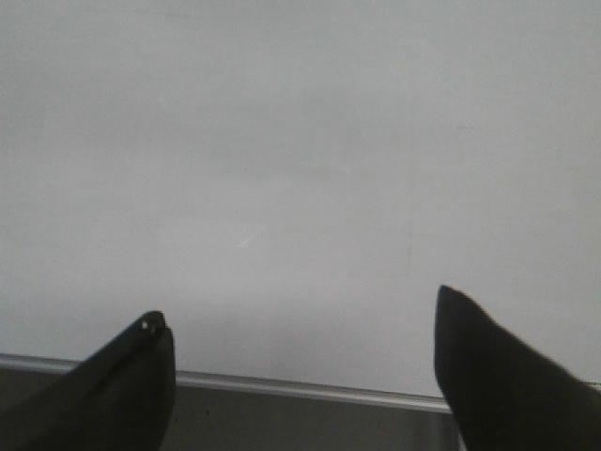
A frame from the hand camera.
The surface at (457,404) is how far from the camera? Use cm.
10.4 cm from the camera.

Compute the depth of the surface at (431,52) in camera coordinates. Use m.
Its depth is about 0.276 m.

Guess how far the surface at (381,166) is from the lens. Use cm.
Approximately 31.1 cm.

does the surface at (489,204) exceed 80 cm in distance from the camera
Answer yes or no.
No.

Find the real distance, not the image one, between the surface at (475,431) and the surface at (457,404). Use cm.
approx 0.9 cm

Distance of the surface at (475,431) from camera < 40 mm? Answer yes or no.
No.

